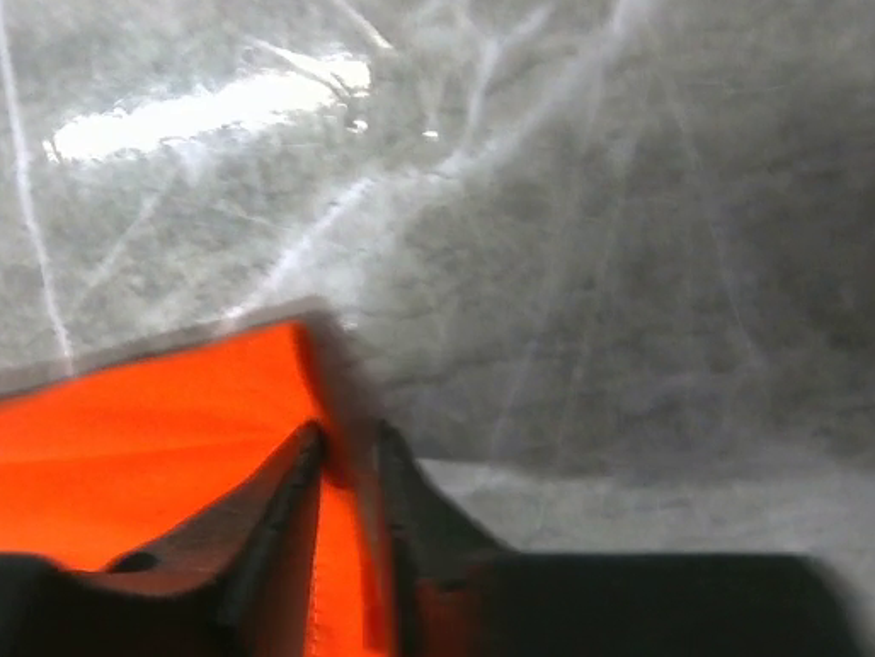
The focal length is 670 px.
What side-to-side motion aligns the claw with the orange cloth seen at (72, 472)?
Left 2.8 inches
